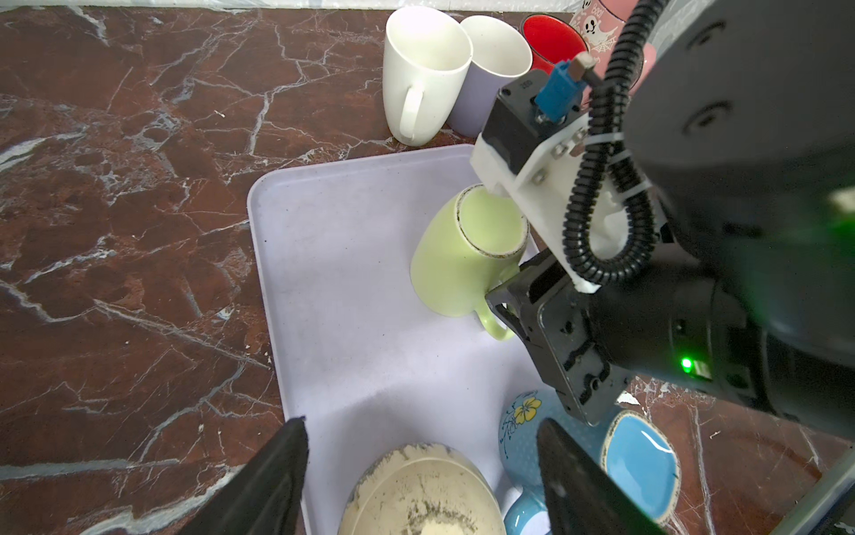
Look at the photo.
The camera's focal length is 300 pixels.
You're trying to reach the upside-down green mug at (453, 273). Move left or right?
right
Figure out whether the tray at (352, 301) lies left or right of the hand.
left
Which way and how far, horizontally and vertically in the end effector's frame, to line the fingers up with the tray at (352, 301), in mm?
64 mm left, then 61 mm down
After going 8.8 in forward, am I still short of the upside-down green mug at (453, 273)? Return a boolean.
false
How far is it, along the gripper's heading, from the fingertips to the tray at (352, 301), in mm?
about 170 mm
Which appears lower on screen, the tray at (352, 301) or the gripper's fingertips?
the gripper's fingertips
